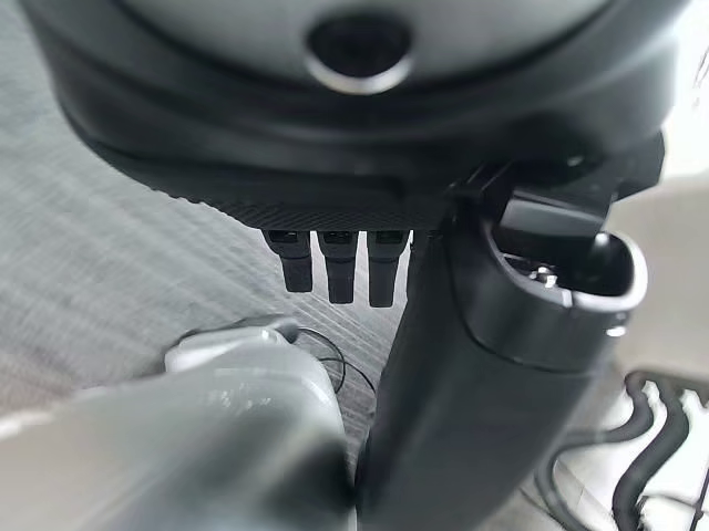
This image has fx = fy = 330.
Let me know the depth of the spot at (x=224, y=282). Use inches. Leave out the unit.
22.7
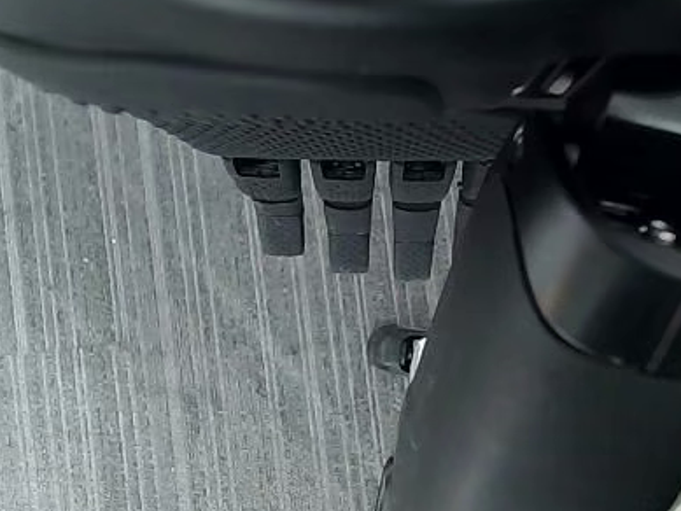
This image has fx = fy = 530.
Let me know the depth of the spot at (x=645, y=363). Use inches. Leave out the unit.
2.2
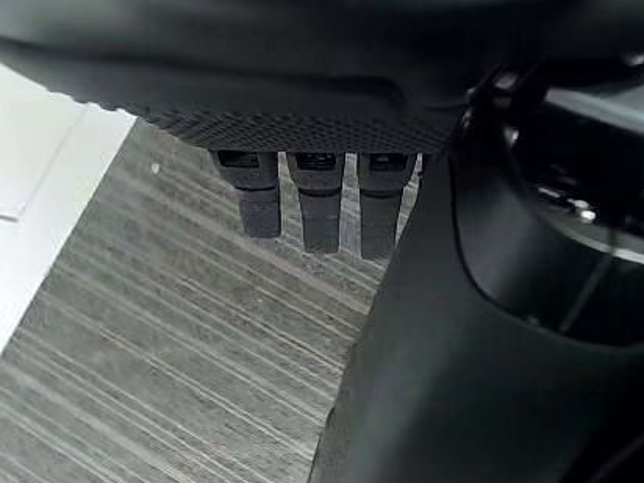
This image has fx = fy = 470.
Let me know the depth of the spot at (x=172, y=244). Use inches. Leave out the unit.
25.8
